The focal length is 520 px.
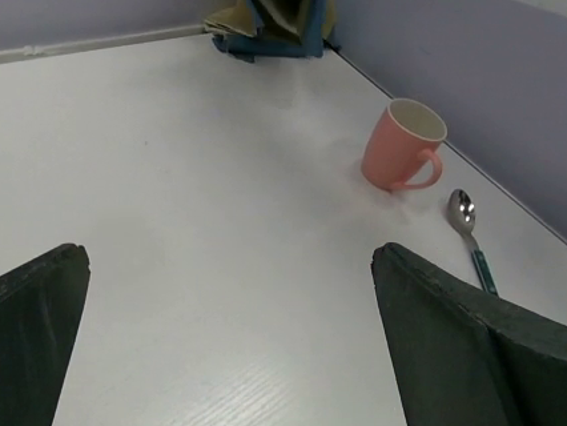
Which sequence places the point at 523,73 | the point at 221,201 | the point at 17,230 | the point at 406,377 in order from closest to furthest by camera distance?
the point at 406,377 → the point at 17,230 → the point at 221,201 → the point at 523,73

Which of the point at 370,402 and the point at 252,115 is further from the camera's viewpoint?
the point at 252,115

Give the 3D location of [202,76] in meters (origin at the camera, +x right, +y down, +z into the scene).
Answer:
(-0.116, -0.197, 0.738)

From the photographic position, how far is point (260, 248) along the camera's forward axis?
560mm

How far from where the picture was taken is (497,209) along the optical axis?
768mm

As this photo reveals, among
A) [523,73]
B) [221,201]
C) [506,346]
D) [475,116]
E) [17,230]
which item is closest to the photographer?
[506,346]

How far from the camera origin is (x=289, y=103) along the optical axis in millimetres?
767

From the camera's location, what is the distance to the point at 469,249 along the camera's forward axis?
0.68 m

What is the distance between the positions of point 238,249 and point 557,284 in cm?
43.1

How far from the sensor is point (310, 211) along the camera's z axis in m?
0.63

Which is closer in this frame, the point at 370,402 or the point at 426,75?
the point at 370,402

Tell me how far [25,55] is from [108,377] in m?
0.45

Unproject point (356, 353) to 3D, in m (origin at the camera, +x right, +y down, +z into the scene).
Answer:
(0.070, 0.136, 0.516)

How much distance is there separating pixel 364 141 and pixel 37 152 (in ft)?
1.45

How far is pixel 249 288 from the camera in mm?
518

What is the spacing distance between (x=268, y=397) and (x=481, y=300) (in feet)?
1.26

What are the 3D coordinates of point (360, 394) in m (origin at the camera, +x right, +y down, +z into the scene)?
(0.070, 0.166, 0.489)

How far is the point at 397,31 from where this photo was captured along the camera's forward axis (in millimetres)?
901

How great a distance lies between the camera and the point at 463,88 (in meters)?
0.85

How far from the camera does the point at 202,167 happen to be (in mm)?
613

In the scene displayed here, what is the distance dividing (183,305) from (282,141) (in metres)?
0.30

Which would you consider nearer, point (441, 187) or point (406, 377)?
point (406, 377)
